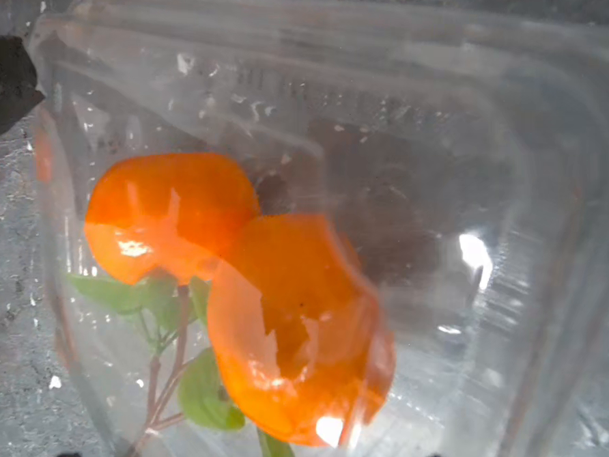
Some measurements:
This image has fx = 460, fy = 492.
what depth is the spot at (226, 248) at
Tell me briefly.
15.2 cm.
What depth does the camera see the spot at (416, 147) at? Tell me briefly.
Estimated at 17.4 cm.
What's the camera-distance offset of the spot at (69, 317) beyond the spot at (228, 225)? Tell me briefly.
11.4 cm.
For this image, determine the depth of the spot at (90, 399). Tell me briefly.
27.0 cm, roughly.
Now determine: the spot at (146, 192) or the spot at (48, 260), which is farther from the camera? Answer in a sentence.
The spot at (48, 260) is farther.
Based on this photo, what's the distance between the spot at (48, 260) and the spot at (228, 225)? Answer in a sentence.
The distance is about 17.9 cm.
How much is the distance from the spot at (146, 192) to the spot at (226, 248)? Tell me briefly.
3.5 cm
